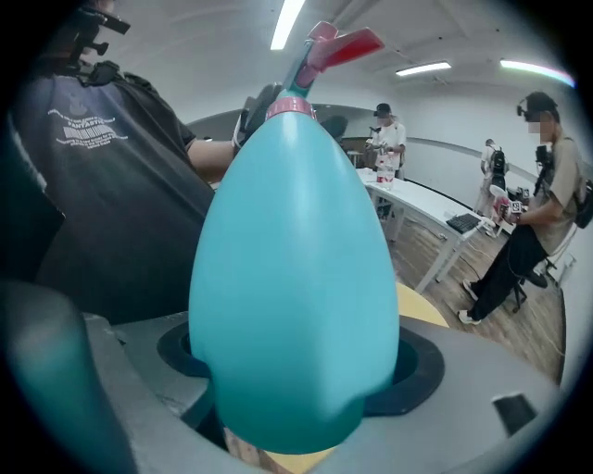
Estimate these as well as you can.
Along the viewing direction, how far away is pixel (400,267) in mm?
1448

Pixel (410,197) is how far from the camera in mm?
972

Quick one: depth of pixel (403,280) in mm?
1291

